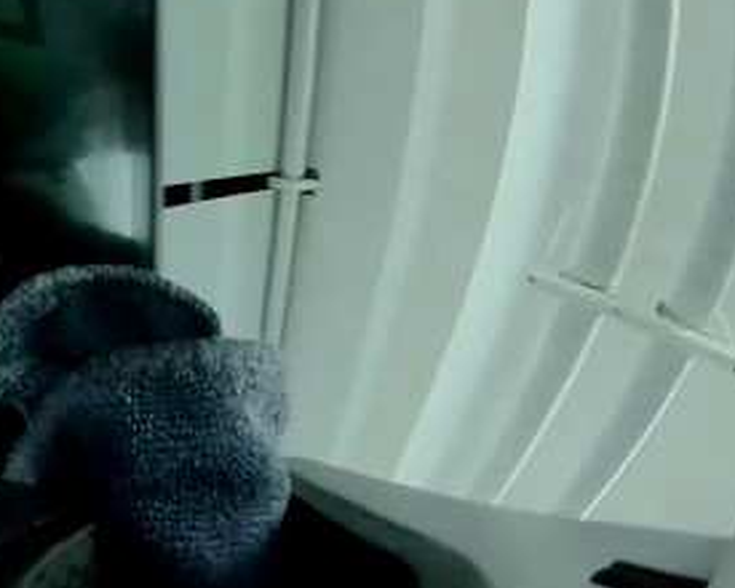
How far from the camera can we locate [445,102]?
2.461ft

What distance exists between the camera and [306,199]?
75.5 centimetres

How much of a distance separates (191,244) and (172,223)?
5.7 centimetres

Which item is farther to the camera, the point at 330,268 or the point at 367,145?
the point at 330,268

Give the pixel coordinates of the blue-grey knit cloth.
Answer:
(159, 410)

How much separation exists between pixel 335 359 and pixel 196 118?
0.527 m

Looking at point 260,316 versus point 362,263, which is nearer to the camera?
point 362,263

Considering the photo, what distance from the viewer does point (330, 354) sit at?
827mm

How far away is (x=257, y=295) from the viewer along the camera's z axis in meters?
0.798

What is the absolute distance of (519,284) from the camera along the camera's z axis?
2.811ft

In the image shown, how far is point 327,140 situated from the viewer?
69.5cm

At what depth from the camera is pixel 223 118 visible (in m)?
0.554

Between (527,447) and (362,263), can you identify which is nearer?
(362,263)

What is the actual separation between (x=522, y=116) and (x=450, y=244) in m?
0.277

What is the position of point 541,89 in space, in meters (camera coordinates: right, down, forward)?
(0.337, -0.355, 0.721)

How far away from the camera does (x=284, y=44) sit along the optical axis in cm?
59.8

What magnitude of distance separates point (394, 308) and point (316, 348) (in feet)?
0.663

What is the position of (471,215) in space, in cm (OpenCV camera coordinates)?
(20.5, -14.9, 82.0)
